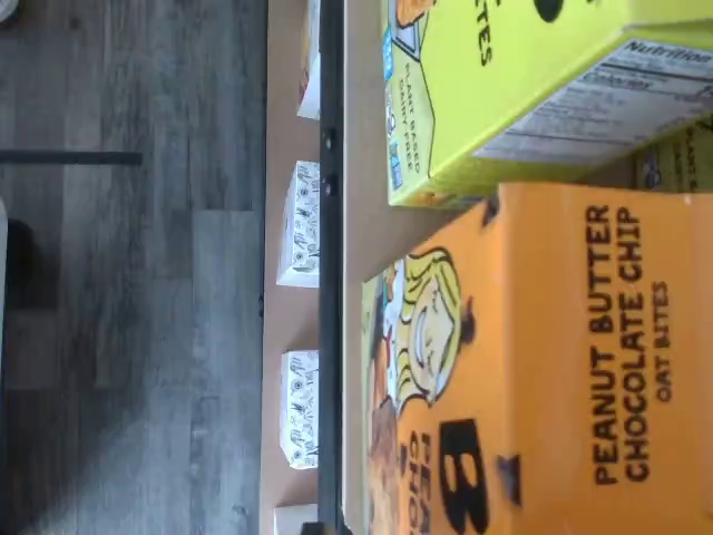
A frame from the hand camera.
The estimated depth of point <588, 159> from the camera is 20 cm.
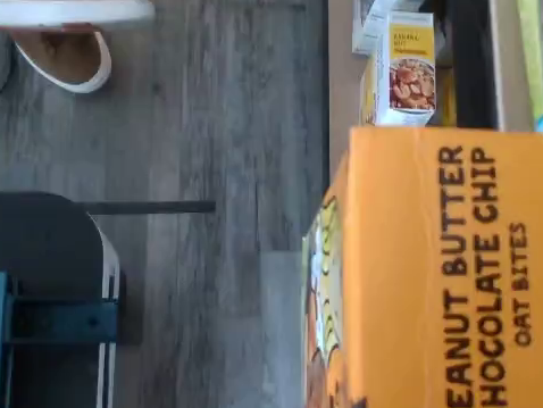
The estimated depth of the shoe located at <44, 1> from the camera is 97 cm.
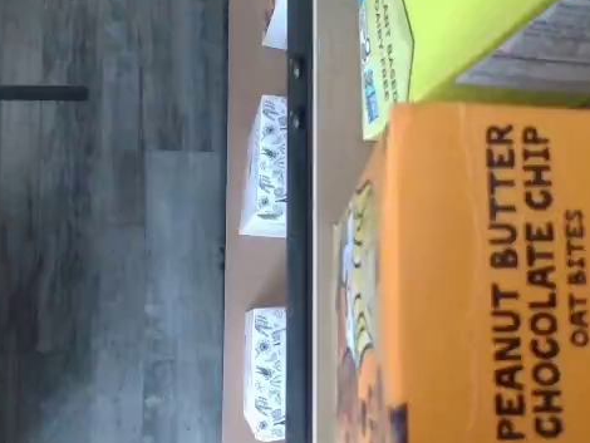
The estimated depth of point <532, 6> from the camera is 15 cm.
